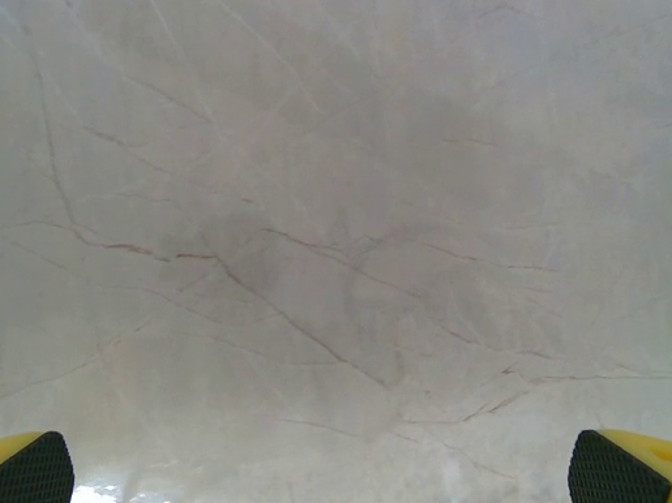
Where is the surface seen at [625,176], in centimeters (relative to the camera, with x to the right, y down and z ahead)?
(9.1, -2.4, 16.5)

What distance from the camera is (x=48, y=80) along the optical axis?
0.420 ft

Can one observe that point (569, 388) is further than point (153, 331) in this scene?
Yes

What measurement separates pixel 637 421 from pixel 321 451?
0.103m

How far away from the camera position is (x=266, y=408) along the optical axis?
0.139m

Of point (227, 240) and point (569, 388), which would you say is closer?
point (227, 240)

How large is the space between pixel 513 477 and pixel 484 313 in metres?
0.051

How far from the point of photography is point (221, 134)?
0.137m

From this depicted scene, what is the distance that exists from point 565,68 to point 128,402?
160mm

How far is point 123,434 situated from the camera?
0.427 ft

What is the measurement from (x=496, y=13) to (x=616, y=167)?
61mm

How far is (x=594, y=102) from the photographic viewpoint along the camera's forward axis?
0.163m

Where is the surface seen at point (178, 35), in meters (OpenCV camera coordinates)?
(-0.042, -0.057, 0.135)

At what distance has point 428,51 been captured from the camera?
0.151 metres

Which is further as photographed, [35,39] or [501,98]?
[501,98]

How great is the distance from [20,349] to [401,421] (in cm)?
10.4

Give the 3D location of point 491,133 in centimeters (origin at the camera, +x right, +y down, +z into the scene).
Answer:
(4.6, -3.5, 15.5)

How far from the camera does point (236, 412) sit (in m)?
0.137

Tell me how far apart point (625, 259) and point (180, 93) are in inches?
5.64

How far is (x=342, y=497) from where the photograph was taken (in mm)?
143

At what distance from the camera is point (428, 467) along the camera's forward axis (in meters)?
0.149
